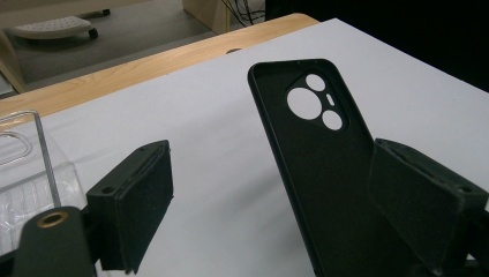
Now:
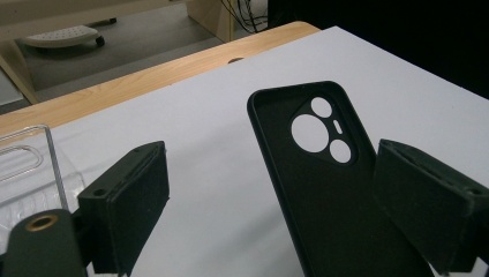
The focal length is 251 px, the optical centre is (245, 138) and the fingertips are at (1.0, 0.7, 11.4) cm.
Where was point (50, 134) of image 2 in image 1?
[39, 119]
